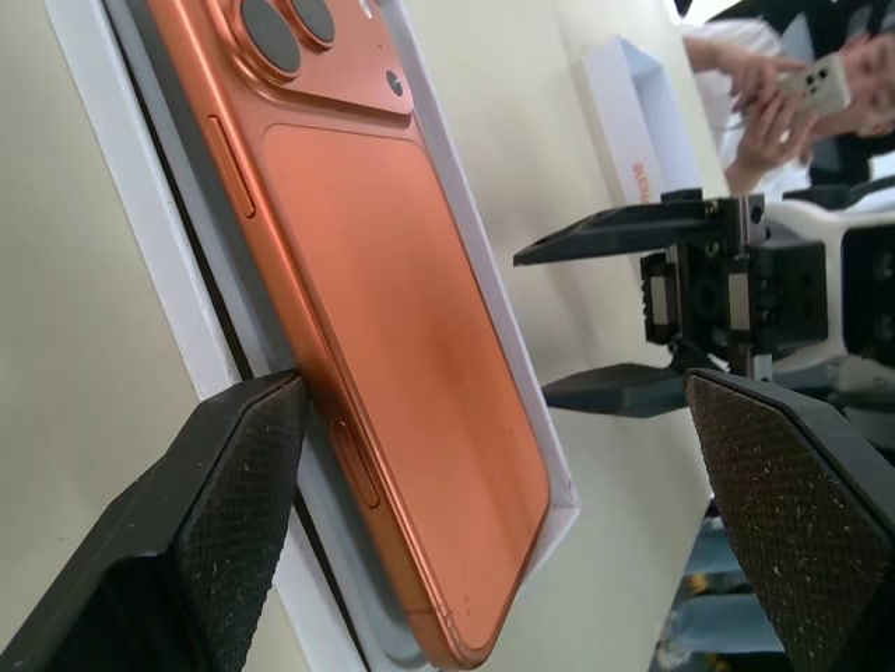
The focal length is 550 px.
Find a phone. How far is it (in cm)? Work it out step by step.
Location: (821, 84)
Opposite edges: (808, 68), (831, 114)
Size in the image = sqrt((831 - 808)^2 + (114 - 68)^2) = 51 px
Real size ≈ 7.0 cm
Depth = focal length * real size / size in the image = 550 * 7.0 / 51 = 75.5 cm
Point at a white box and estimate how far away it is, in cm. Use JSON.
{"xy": [629, 87], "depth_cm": 36.0}
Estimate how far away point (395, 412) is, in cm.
10.9
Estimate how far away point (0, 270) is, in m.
0.095
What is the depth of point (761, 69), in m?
0.814
